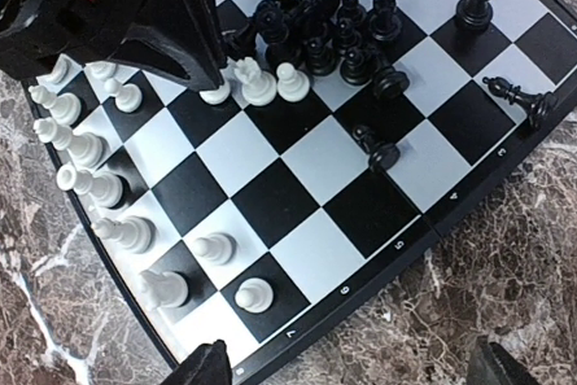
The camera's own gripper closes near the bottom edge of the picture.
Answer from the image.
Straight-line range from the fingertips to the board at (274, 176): 0.125 metres.
